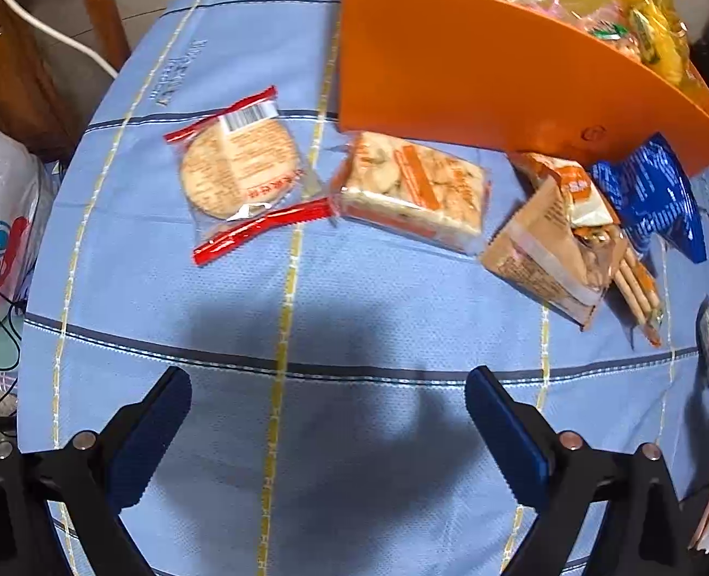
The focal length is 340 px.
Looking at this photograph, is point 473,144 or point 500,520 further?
point 473,144

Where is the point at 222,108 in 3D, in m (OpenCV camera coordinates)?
(-0.091, -0.127, 0.199)

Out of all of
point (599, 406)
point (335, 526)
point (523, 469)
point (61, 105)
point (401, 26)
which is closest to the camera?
point (523, 469)

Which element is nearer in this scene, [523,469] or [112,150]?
[523,469]

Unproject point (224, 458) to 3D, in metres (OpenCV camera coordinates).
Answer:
(-0.069, 0.094, 0.157)

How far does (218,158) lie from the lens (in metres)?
0.176

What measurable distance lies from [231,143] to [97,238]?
113 mm

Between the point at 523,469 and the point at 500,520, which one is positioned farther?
the point at 500,520

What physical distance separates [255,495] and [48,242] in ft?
0.758

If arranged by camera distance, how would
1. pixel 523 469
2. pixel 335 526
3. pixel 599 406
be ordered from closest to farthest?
pixel 523 469
pixel 335 526
pixel 599 406

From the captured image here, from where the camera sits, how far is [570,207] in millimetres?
181

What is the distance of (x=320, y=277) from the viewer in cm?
18.0

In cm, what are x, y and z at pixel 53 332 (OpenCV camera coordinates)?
(-20.6, 3.3, 16.0)

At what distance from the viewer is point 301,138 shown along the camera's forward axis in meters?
0.197

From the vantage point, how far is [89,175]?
0.603 ft

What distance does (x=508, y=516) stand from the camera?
0.518 feet

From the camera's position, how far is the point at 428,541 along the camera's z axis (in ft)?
0.501

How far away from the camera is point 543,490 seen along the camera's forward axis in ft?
0.191

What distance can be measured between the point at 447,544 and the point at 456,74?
26.2 cm

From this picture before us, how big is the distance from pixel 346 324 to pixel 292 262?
44mm

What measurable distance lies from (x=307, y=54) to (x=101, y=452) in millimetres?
276

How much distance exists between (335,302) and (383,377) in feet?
0.156

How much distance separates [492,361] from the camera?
178mm
